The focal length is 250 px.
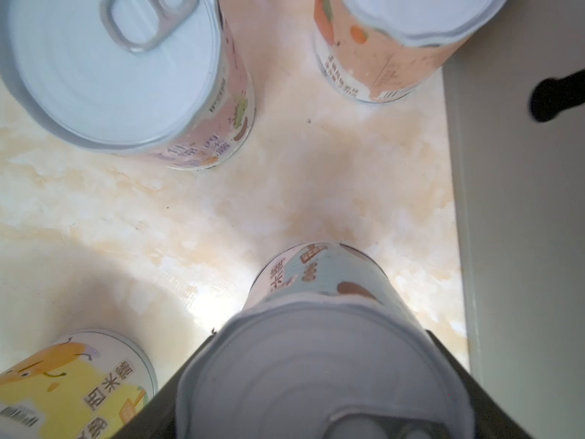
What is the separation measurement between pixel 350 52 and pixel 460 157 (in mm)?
86

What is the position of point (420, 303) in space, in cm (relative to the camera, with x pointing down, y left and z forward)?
(5.0, -8.3, 15.3)

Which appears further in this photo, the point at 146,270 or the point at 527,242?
the point at 146,270

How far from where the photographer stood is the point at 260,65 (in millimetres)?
143

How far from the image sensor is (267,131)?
0.482 feet

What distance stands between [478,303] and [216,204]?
0.165m

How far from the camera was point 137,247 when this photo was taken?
157 mm

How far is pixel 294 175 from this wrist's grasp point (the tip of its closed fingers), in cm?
9.0

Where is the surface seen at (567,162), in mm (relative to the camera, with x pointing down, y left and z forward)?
(-19, -98, 77)

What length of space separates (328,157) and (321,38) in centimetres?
5.8

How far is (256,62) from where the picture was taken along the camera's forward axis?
5.64 inches

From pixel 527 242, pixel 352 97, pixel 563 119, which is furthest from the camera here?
pixel 352 97

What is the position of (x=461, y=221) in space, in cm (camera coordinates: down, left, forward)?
(0.1, -10.5, 14.1)

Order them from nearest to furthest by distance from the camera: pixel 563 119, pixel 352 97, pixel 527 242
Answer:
pixel 563 119 → pixel 527 242 → pixel 352 97

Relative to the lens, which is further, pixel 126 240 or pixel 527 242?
pixel 126 240

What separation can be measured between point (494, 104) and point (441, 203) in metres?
0.058

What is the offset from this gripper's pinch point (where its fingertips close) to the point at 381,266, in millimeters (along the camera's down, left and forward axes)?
(-19, -48, 56)

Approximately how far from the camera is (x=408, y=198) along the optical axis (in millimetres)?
147

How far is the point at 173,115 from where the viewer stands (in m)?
0.090

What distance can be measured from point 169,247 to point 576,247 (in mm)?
191

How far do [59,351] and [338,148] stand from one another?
0.181m

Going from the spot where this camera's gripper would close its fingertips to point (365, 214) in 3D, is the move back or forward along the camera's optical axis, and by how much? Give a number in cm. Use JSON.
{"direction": "forward", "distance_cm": 5.3}

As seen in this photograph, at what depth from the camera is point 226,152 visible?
0.464 feet

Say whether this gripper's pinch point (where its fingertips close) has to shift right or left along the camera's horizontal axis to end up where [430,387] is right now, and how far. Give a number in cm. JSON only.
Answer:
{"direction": "right", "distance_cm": 2.3}

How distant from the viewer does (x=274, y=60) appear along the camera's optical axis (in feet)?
0.468

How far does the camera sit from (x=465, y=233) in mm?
139
